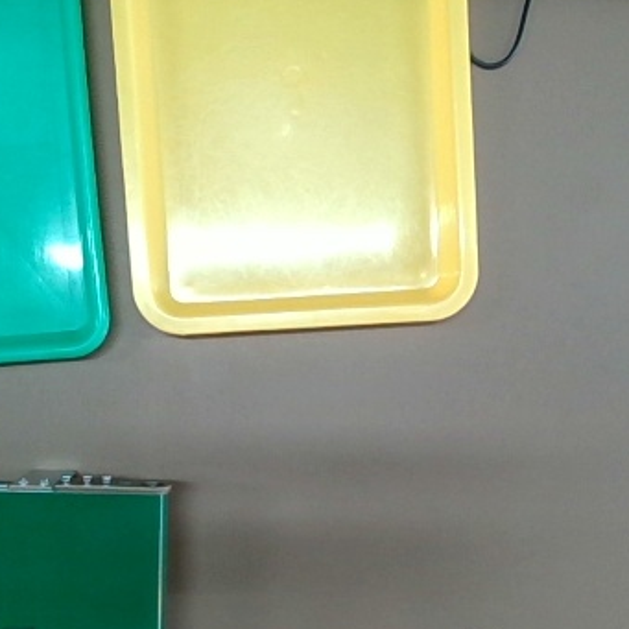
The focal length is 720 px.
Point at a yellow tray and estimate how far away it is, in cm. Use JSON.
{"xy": [294, 76], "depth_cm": 55.6}
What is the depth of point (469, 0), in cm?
55.6
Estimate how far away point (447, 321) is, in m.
0.577
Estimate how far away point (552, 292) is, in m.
0.578
